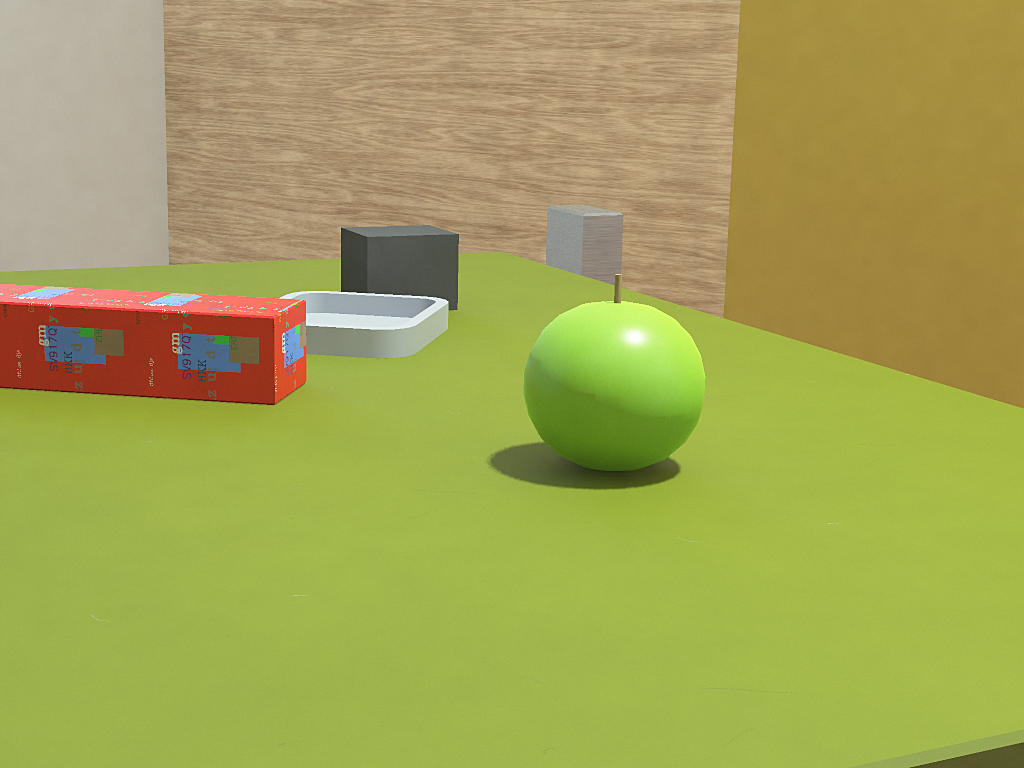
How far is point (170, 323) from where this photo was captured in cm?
65.4

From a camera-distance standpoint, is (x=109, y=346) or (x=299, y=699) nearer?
(x=299, y=699)

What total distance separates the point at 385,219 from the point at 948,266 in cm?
269.3

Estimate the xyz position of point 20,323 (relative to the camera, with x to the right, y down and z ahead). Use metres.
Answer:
(-0.207, -0.026, 0.665)

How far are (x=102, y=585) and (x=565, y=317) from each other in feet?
0.640

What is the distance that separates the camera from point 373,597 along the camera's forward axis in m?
0.434

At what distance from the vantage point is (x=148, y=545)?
1.551 ft

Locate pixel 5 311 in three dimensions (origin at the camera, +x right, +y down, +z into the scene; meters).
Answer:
(-0.214, -0.031, 0.665)

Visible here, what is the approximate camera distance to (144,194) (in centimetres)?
389.5

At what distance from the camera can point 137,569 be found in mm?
451

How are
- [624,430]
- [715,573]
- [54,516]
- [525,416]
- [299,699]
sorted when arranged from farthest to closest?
[525,416] > [624,430] > [54,516] > [715,573] > [299,699]

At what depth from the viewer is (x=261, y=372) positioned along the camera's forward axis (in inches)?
25.66

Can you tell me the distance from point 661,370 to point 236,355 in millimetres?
200

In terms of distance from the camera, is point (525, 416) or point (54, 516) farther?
point (525, 416)

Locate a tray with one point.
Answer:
(370, 316)

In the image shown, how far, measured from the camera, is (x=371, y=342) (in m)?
0.754

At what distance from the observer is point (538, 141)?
3384mm

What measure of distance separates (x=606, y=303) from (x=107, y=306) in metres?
0.226
